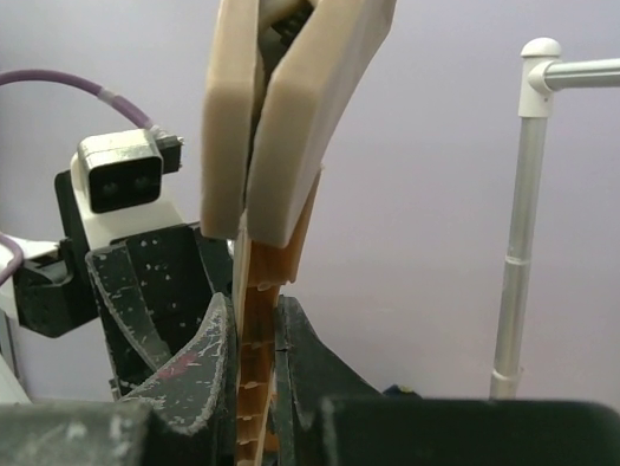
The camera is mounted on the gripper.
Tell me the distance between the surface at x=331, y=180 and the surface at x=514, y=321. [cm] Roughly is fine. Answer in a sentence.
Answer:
In the real scene, the surface at x=331, y=180 and the surface at x=514, y=321 are separated by 33 cm, point to point.
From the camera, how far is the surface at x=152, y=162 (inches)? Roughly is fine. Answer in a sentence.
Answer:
The surface at x=152, y=162 is at a depth of 11 in.
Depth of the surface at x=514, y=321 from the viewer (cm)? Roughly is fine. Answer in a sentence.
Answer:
In camera coordinates, the surface at x=514, y=321 has a depth of 49 cm.
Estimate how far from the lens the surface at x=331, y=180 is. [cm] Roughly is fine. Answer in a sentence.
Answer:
In this image, the depth of the surface at x=331, y=180 is roughly 73 cm.
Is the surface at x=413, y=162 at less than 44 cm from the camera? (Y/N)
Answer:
N
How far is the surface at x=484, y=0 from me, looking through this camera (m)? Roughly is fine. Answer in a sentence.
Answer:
Looking through the camera, the surface at x=484, y=0 is about 0.65 m away.
